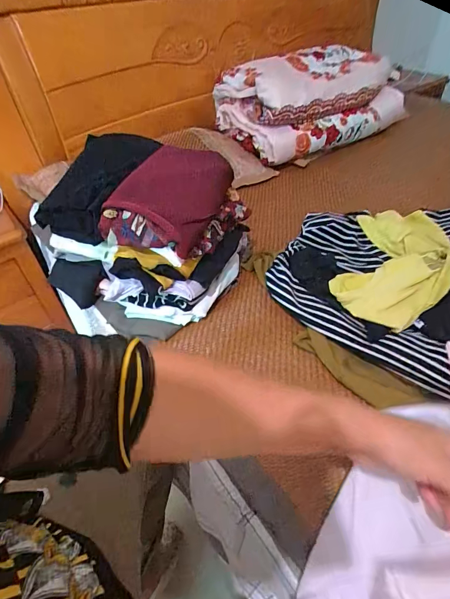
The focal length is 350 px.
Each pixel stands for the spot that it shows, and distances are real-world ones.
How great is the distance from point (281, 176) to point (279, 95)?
0.229 meters

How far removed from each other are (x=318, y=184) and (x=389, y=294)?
1.992 feet

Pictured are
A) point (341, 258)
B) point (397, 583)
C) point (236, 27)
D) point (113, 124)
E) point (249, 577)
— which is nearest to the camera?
point (397, 583)

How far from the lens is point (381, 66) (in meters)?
1.149

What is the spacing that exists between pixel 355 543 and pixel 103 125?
4.214ft

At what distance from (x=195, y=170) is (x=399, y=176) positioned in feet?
3.137

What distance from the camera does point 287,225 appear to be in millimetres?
1048

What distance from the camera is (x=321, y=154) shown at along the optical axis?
44.75 inches

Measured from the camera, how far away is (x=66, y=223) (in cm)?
65.5

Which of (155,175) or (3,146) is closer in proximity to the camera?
(155,175)

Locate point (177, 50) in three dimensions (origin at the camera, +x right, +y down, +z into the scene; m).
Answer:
(-0.148, -0.780, 1.087)

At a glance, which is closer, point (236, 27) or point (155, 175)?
point (155, 175)

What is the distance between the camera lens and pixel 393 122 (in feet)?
4.085

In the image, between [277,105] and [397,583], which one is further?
[277,105]

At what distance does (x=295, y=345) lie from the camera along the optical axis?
2.133 ft

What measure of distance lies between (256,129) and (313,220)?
0.410 meters

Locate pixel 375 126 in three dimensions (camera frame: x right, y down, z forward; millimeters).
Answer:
(524, -601, 1208)

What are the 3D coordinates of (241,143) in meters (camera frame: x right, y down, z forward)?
(0.051, -0.492, 1.098)

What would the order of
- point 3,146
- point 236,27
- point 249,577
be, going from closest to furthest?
point 249,577 → point 236,27 → point 3,146

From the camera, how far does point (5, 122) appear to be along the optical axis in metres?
1.372

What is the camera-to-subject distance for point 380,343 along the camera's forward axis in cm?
60.4

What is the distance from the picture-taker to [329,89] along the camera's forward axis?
1093mm

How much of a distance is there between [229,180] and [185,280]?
0.220 metres
